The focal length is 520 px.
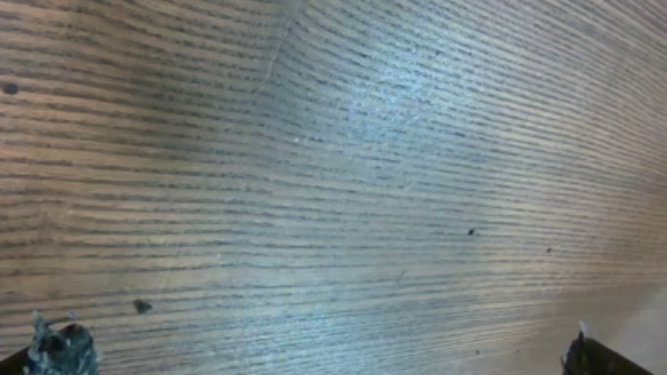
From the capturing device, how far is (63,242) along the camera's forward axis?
3.99 inches

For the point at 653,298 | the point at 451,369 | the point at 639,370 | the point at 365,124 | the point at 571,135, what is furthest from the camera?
the point at 653,298

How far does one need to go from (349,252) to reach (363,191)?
0.019 m

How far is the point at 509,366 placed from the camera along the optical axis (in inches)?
9.47

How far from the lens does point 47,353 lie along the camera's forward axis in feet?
0.267

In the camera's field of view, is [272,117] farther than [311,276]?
No

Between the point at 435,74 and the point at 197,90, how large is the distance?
0.209 feet

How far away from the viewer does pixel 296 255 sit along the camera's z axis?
13.7cm

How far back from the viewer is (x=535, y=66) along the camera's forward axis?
156 mm

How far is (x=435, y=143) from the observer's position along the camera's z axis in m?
0.147

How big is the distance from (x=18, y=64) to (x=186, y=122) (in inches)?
1.20

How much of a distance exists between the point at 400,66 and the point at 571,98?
0.079 metres

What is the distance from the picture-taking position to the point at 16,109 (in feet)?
0.285

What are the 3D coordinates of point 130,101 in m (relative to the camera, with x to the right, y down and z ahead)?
(-0.038, -0.016, 0.096)

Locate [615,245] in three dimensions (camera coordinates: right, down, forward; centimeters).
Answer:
(13.5, 2.8, 24.8)

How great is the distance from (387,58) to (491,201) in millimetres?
73

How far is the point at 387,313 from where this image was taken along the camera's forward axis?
0.170m

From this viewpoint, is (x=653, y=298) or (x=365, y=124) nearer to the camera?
(x=365, y=124)

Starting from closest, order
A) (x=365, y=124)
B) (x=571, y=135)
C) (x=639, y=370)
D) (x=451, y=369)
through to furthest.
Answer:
(x=639, y=370)
(x=365, y=124)
(x=571, y=135)
(x=451, y=369)

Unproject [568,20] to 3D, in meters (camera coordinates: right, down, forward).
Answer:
(0.071, -0.051, 0.155)

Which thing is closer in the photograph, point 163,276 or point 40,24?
point 40,24

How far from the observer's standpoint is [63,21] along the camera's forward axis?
0.278ft
